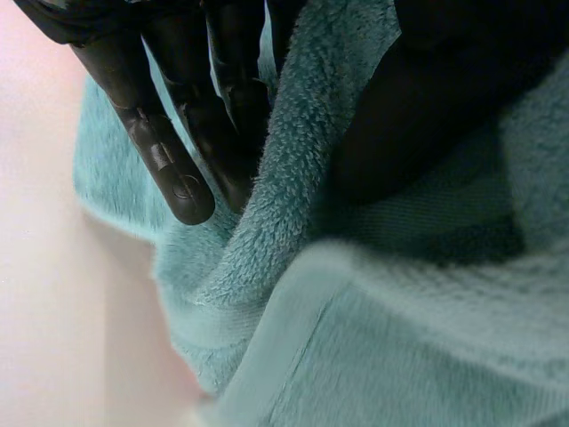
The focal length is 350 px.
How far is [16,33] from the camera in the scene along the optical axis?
389 mm

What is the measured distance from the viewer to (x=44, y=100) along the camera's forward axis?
0.32 metres

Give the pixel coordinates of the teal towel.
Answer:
[303, 177]

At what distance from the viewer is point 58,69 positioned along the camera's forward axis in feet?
1.25

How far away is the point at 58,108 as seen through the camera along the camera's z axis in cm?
32.4

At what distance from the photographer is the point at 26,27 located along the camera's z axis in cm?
41.7
